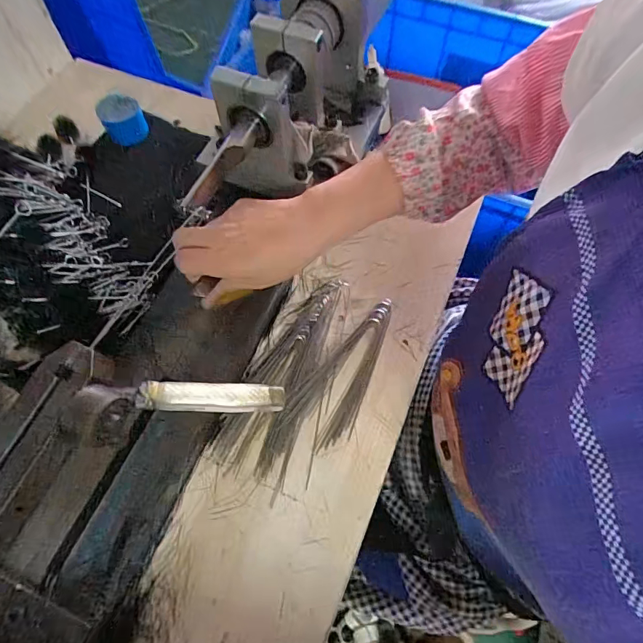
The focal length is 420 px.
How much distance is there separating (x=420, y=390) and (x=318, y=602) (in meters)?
0.20

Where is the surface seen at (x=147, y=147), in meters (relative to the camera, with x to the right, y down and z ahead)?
(-0.219, -0.219, 0.526)

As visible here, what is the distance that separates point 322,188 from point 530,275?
0.18 metres

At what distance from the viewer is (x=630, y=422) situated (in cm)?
16.3

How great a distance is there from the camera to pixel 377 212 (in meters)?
0.35

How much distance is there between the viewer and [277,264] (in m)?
0.34

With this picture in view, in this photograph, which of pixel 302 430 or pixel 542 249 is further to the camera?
pixel 302 430

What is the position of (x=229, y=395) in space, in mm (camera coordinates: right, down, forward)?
(-60, 48, 274)

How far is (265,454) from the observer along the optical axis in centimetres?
38.1

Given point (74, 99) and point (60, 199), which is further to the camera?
point (74, 99)

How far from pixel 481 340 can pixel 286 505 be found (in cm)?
22.1

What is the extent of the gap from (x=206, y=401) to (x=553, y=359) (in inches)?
7.97

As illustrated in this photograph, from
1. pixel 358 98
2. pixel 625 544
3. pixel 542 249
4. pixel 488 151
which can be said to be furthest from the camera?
pixel 358 98

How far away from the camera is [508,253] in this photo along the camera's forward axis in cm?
26.8

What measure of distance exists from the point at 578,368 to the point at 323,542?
25.9 cm

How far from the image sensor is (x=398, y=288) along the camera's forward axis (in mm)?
450

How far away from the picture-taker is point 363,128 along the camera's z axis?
434 mm

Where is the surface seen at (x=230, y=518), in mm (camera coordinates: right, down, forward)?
(-79, 170, 361)

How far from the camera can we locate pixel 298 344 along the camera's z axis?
1.378ft

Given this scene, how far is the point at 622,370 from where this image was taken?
0.561ft

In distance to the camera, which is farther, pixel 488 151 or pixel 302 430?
pixel 302 430

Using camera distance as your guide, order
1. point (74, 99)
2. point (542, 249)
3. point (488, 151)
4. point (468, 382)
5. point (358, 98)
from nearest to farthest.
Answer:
point (542, 249), point (468, 382), point (488, 151), point (358, 98), point (74, 99)

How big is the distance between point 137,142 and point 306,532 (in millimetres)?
486
